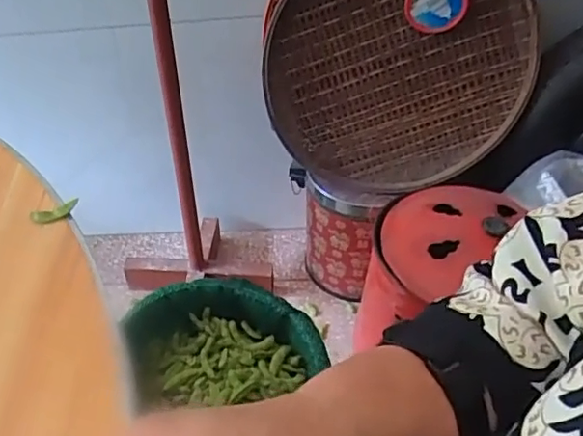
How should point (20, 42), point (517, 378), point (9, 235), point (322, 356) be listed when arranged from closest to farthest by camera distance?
1. point (517, 378)
2. point (9, 235)
3. point (322, 356)
4. point (20, 42)

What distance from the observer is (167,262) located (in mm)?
1374

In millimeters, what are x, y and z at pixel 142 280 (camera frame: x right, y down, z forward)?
(-370, 154, 1387)

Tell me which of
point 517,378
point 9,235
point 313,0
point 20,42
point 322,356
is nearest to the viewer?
point 517,378

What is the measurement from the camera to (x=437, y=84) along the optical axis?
123.2 cm

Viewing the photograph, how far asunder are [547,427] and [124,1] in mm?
1094

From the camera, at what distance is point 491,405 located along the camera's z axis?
0.304 m

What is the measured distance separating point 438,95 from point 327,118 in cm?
22.5

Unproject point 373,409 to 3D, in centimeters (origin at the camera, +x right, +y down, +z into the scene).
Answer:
(3.3, 8.2, 25.9)

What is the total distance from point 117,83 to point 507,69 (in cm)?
89.6

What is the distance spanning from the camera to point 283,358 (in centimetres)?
89.6

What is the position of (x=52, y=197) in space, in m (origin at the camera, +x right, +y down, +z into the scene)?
(-0.210, -0.018, 0.480)

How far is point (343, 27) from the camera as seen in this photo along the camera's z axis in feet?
3.817

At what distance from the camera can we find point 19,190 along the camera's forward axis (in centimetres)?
48.8

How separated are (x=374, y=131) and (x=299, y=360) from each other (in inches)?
21.65

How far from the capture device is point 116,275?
1.449 meters

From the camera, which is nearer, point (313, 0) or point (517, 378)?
point (517, 378)

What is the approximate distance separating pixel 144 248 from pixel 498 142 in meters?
0.893

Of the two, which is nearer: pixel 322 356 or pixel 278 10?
pixel 322 356

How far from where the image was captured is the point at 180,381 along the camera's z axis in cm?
81.9

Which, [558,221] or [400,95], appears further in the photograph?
[400,95]

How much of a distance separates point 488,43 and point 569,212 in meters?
0.981

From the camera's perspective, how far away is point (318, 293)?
4.737 feet
